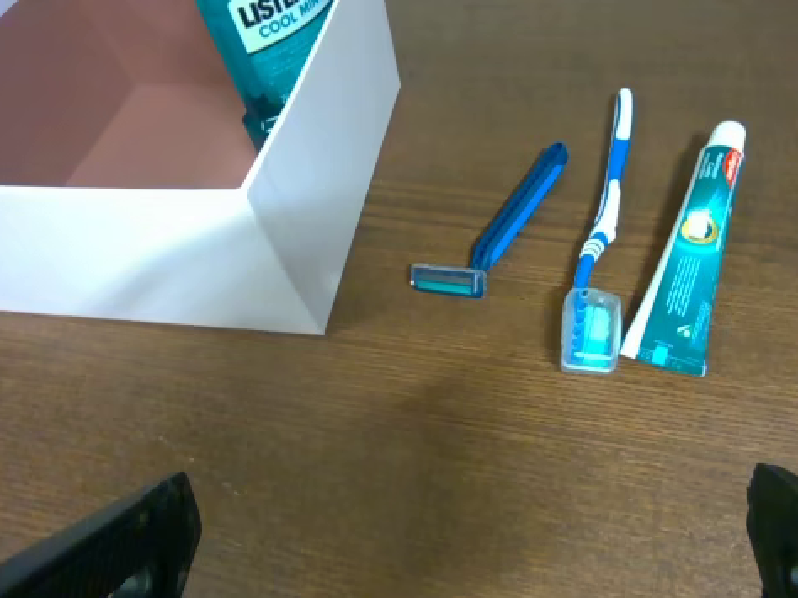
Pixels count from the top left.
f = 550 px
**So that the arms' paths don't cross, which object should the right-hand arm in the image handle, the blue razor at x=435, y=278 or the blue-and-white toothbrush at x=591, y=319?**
The blue-and-white toothbrush

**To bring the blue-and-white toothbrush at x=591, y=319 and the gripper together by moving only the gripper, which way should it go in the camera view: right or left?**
Right

